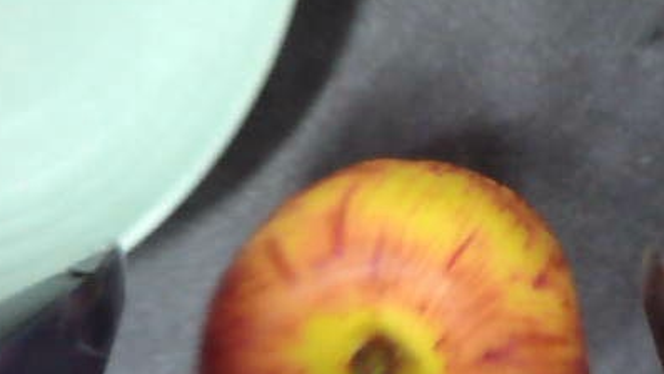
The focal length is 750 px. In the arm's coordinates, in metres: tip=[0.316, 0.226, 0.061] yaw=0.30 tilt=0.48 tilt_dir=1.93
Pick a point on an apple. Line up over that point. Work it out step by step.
Apple: at (401, 334)
Spot straight below the gripper: (388, 268)
Error right in the image ≈ 0.002 m
Error up in the image ≈ -0.009 m
Image right, in the arm's axes = (cos(yaw), sin(yaw)) = (cos(0.30), sin(0.30)) = (0.955, 0.296)
Image up, in the arm's axes = (-sin(yaw), cos(yaw)) = (-0.296, 0.955)
Move = error right × image right + error up × image up = 0.002 × (0.955, 0.296) + (-0.009) × (-0.296, 0.955) = (0.005, -0.008) m
Target = tip + move = (0.316, 0.226) + (0.005, -0.008) = (0.321, 0.218) m
Distance to move = √(0.005² + (-0.008)²) = 0.009 m
Lined up before the move (within 0.02 m)? 0.009 < 0.02, so yes
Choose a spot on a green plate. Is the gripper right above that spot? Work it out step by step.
Green plate: at (44, 9)
Spot straight below the gripper: (388, 268)
Error right in the image ≈ -0.086 m
Error up in the image ≈ 0.059 m
Image right, in the arm's axes = (cos(yaw), sin(yaw)) = (cos(0.30), sin(0.30)) = (0.955, 0.296)
Image up, in the arm's axes = (-sin(yaw), cos(yaw)) = (-0.296, 0.955)
Move = error right × image right + error up × image up = -0.086 × (0.955, 0.296) + 0.059 × (-0.296, 0.955) = (-0.100, 0.031) m
Target = tip + move = (0.316, 0.226) + (-0.100, 0.031) = (0.216, 0.257) m
Distance to move = √((-0.100)² + 0.031²) = 0.105 m
Lined up (within 0.02 m)? 0.105 ≥ 0.02, so no
